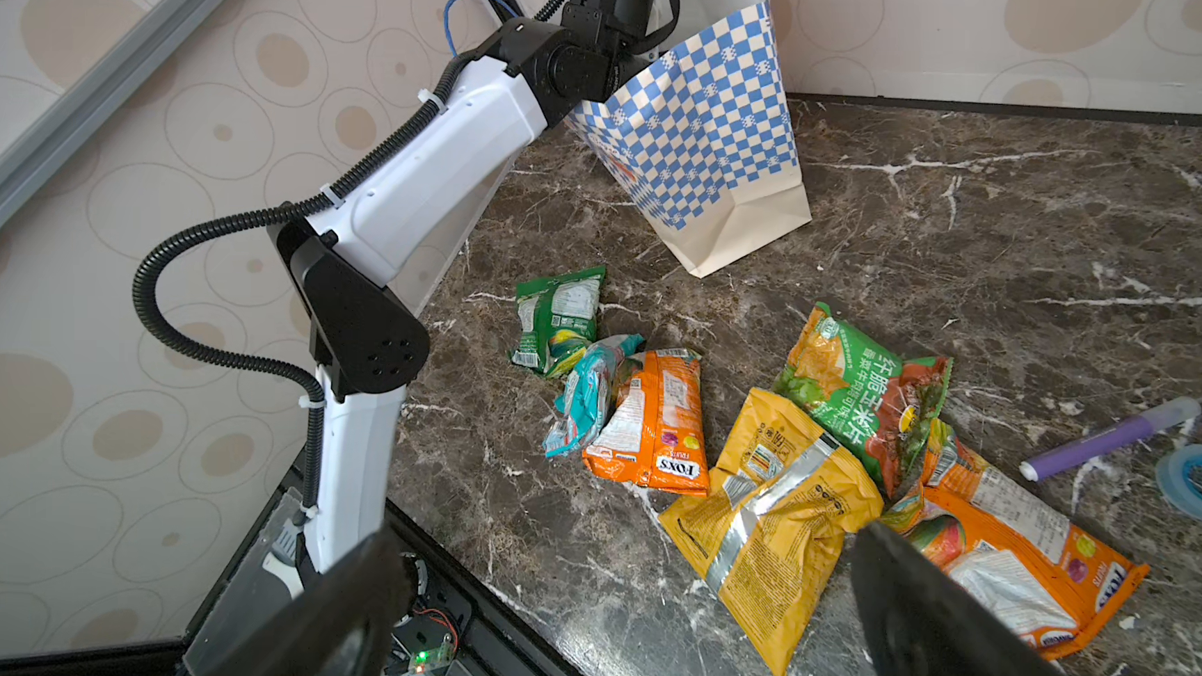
For the fruit packet near x=874, y=396 to have a smaller x coordinate than the teal packet near x=591, y=384, which way must the x-axis increase across the image: right or left?
A: left
B: right
A
Between the fruit packet near x=874, y=396 and the image centre, which has the larger pixel x-coordinate, the object or the centre?
A: the centre
B: the object
B
